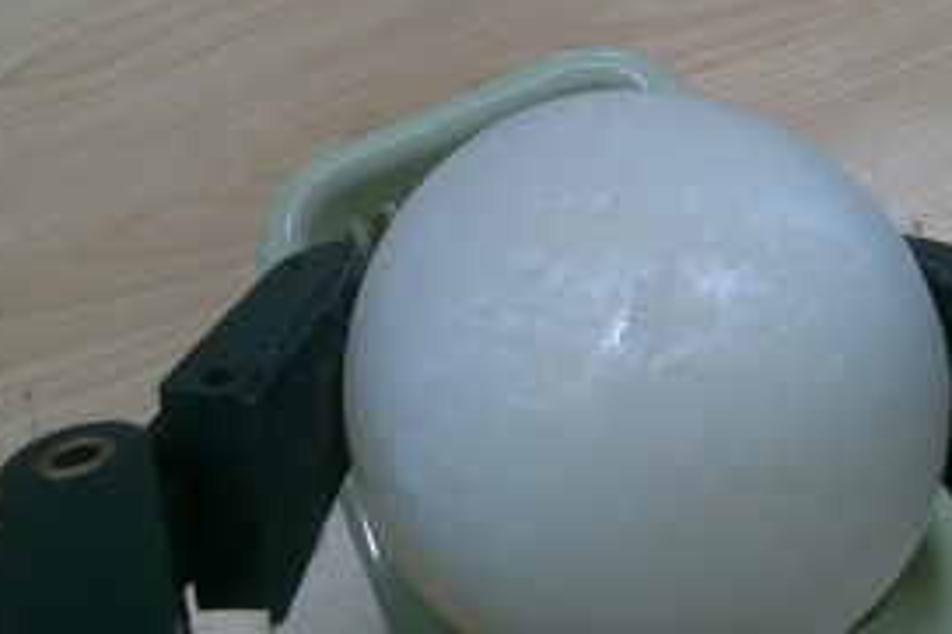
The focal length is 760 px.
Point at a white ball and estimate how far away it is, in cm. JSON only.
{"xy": [649, 397], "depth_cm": 6.7}
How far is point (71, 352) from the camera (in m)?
0.15
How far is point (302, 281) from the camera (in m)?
0.08
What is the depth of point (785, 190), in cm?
7.8
